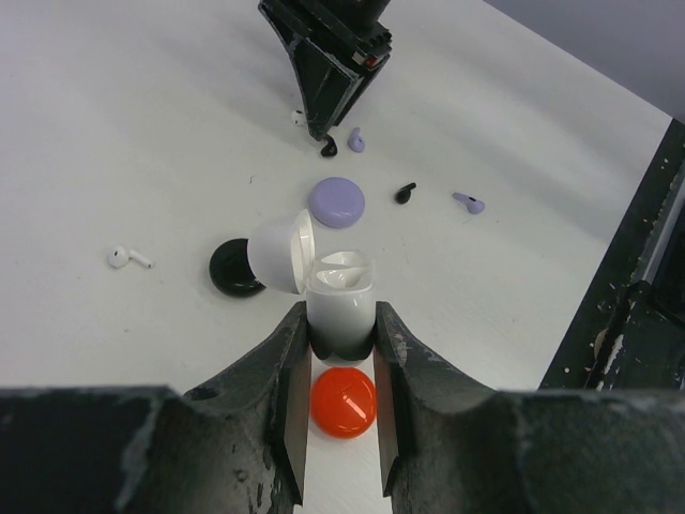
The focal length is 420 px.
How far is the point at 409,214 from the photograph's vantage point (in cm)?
39.9

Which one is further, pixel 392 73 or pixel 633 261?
pixel 392 73

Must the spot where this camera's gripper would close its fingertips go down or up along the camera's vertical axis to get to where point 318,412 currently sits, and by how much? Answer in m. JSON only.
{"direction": "down", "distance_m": 0.086}

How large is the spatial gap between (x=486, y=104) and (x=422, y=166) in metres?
0.149

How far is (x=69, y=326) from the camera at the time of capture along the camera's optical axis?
29.1 centimetres

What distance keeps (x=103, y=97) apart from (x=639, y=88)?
2.424 feet

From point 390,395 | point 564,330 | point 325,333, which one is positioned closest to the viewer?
point 390,395

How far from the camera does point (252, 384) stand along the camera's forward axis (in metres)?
0.079

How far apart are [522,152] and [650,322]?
21.8cm

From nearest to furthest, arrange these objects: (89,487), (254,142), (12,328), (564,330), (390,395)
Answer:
(89,487)
(390,395)
(12,328)
(564,330)
(254,142)

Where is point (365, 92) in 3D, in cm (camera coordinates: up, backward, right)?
(18.6, -47.5, 1.9)

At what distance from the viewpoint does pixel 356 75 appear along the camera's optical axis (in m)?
0.341

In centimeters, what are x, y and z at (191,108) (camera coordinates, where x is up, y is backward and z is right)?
(14.6, -41.2, -15.7)

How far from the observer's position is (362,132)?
442 millimetres

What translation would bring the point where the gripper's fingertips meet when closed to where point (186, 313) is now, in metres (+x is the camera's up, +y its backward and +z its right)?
(-0.024, -0.163, -0.119)

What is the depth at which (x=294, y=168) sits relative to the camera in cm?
40.0

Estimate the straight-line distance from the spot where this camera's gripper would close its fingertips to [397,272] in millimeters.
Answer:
221

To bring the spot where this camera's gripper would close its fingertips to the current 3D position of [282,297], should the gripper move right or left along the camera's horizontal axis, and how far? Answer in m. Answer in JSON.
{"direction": "left", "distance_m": 0.051}

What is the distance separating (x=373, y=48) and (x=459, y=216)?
174 millimetres

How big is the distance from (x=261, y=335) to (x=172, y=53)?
332mm

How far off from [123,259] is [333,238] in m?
0.168

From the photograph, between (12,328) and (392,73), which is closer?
(12,328)

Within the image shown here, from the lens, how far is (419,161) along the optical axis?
43.7 cm

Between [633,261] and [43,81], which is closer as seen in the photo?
[43,81]

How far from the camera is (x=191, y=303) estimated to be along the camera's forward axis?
316 mm

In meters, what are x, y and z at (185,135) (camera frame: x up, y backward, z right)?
(0.115, -0.395, -0.155)

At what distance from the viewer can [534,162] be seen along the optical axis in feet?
1.549
